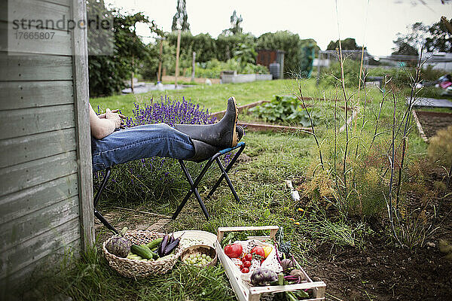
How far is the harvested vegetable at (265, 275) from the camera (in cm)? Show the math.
Edges: (250, 278), (277, 276)
Real size ≈ 13.6 cm
Size in the image = √((277 − 250)² + (278 − 276)²) = 27 px
Focal length ≈ 370 px
Distance = focal length × real size / size in the image = 370 × 13.6 / 27 = 186.4 cm
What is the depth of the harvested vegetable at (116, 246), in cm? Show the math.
Edges: (105, 246), (130, 246)
Real size ≈ 13.7 cm
Size in the image = 130 − 105 = 25 px
Distance = focal length × real size / size in the image = 370 × 13.7 / 25 = 202.8 cm
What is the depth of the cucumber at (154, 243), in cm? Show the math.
Edges: (146, 246), (163, 237)
Real size ≈ 11.3 cm
Size in the image = √((163 − 146)² + (246 − 237)²) = 19 px
Distance = focal length × real size / size in the image = 370 × 11.3 / 19 = 220.1 cm
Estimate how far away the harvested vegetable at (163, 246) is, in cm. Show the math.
Edges: (166, 235), (160, 257)
Real size ≈ 13.3 cm
Size in the image = √((166 − 160)² + (257 − 235)²) = 23 px
Distance = focal length × real size / size in the image = 370 × 13.3 / 23 = 214.0 cm
